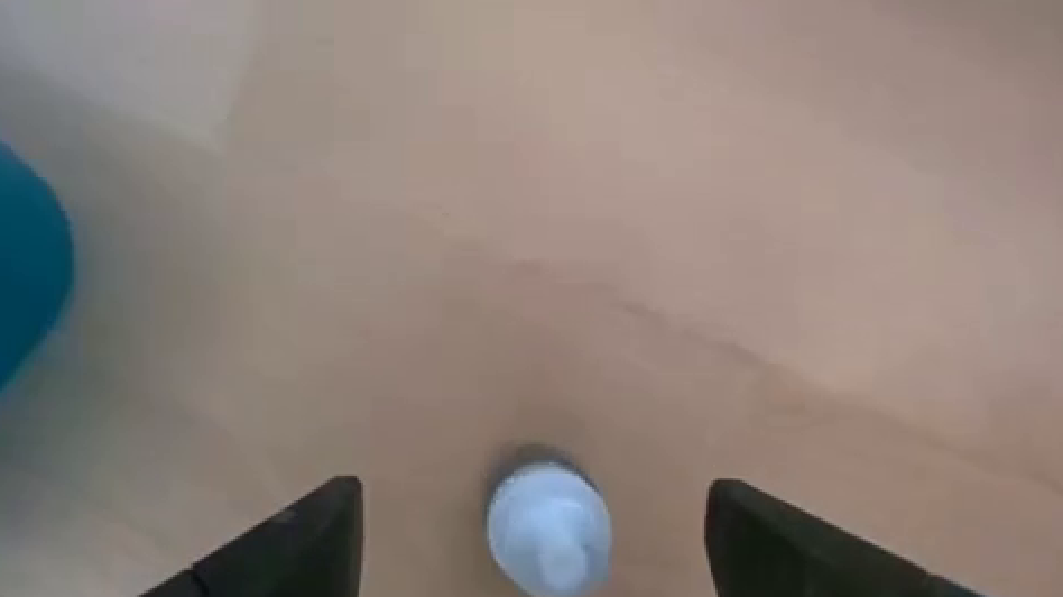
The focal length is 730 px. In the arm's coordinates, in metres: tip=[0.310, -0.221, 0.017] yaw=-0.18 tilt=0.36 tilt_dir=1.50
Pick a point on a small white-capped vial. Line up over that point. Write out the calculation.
Small white-capped vial: pixel (548, 530)
Spot straight below the gripper: (548, 524)
Gap right in the picture ≈ 0.000 m
Gap up in the picture ≈ -0.001 m
Picture right, in the arm's axes = (cos(yaw), sin(yaw)) = (cos(-0.18), sin(-0.18)) = (0.984, -0.179)
Picture up, in the arm's axes = (-sin(yaw), cos(yaw)) = (0.179, 0.984)
Move = gap right × picture right + gap up × picture up = 0.000 × (0.984, -0.179) + (-0.001) × (0.179, 0.984) = (0.000, -0.001) m
Target = tip + move = (0.310, -0.221) + (0.000, -0.001) = (0.310, -0.222) m
Length of the move = √(0.000² + (-0.001)²) = 0.001 m
Already lined up (within 0.02 m)? 0.001 < 0.02, so yes
